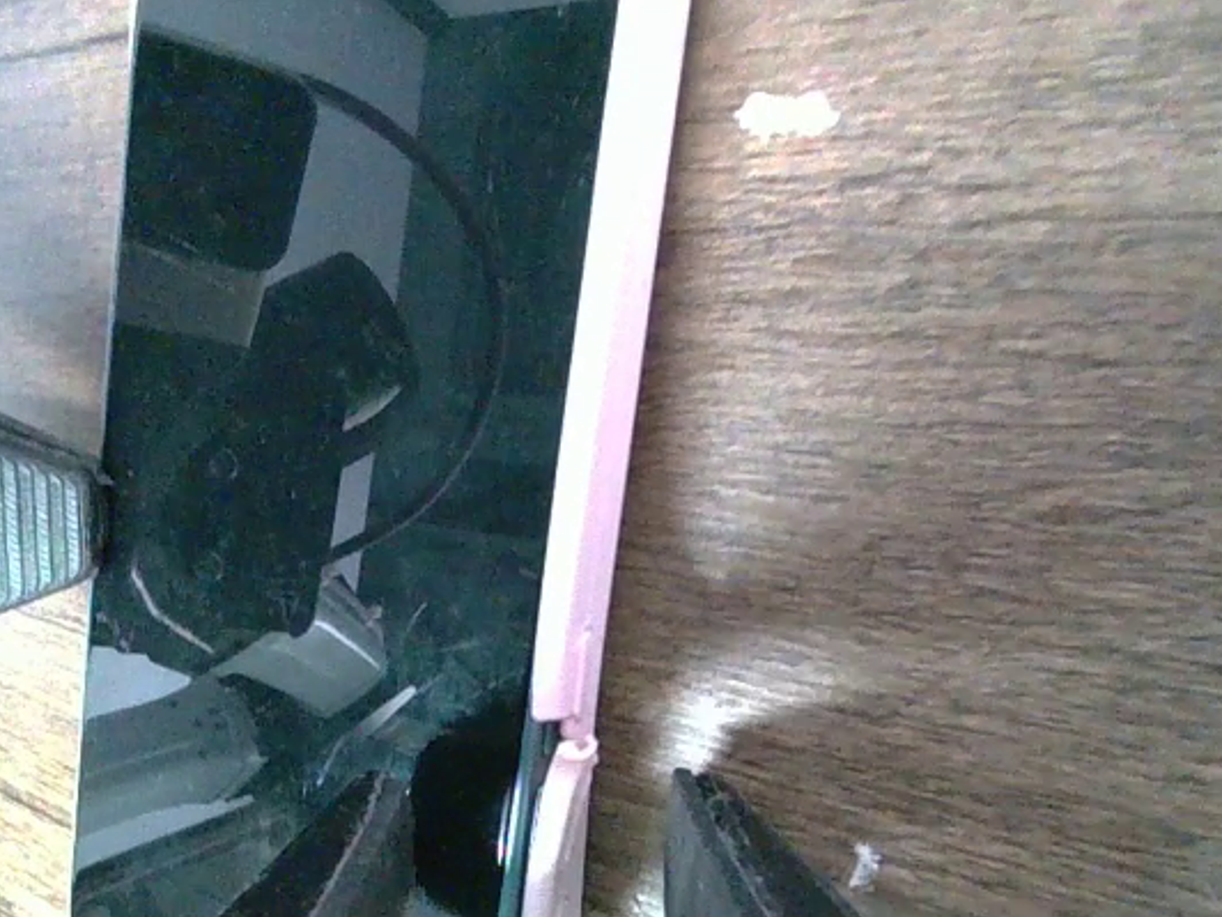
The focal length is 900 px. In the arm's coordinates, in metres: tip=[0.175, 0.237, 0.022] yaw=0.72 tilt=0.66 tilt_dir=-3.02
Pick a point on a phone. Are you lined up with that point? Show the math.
Phone: at (398, 159)
Going straight down, the gripper lands at: (538, 829)
Offset right in the picture ≈ -0.016 m
Offset up in the picture ≈ 0.070 m
Picture right, in the arm's axes = (cos(yaw), sin(yaw)) = (cos(0.72), sin(0.72)) = (0.752, 0.659)
Picture up, in the arm's axes = (-sin(yaw), cos(yaw)) = (-0.659, 0.752)
Move = offset right * picture right + offset up * picture up = -0.016 * (0.752, 0.659) + 0.070 * (-0.659, 0.752) = (-0.058, 0.042) m
Goal = tip + move = (0.175, 0.237) + (-0.058, 0.042) = (0.117, 0.279) m
Length of the move = sqrt((-0.058)^2 + 0.042^2) = 0.072 m
Lined up (within 0.02 m)? 0.072 >= 0.02, so no
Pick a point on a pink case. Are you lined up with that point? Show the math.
Pink case: at (637, 125)
Going straight down, the gripper lands at: (538, 829)
Offset right in the picture ≈ 0.011 m
Offset up in the picture ≈ 0.070 m
Picture right, in the arm's axes = (cos(yaw), sin(yaw)) = (cos(0.72), sin(0.72)) = (0.752, 0.659)
Picture up, in the arm's axes = (-sin(yaw), cos(yaw)) = (-0.659, 0.752)
Move = offset right * picture right + offset up * picture up = 0.011 * (0.752, 0.659) + 0.070 * (-0.659, 0.752) = (-0.038, 0.060) m
Goal = tip + move = (0.175, 0.237) + (-0.038, 0.060) = (0.137, 0.297) m
Length of the move = sqrt((-0.038)^2 + 0.060^2) = 0.071 m
Lined up (within 0.02 m)? 0.071 >= 0.02, so no
